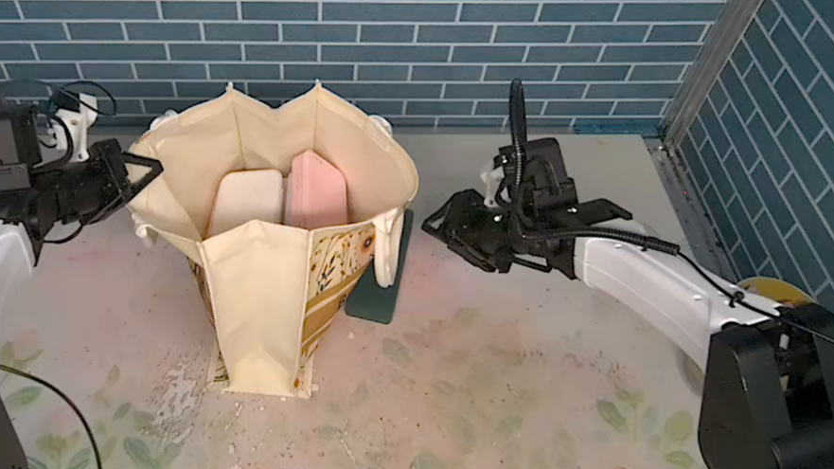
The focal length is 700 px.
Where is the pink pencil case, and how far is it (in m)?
(316, 189), 0.929 m
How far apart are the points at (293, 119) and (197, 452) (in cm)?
43.5
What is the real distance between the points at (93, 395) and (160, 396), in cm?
9.0
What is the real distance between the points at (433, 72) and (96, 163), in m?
0.624
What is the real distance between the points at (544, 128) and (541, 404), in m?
0.544
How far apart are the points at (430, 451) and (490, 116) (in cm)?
61.9
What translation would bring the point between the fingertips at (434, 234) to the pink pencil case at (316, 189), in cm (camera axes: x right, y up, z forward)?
-15.8, 6.1, -0.3
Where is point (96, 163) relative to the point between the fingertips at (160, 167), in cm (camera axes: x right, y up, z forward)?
-4.9, 0.1, -9.2
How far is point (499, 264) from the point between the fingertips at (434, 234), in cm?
10.7
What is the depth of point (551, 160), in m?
0.734
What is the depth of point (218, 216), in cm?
98.2
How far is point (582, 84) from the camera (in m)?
1.202
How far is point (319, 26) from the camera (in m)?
1.102
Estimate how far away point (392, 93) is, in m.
1.229
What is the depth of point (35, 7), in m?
1.073
